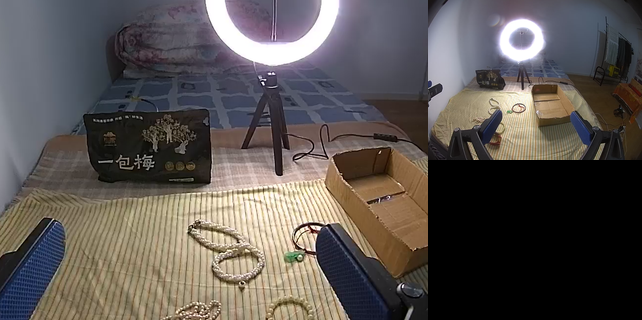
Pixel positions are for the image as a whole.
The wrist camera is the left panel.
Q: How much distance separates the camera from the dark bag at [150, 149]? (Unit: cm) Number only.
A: 56.6
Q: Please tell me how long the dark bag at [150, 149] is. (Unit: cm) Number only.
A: 23.9
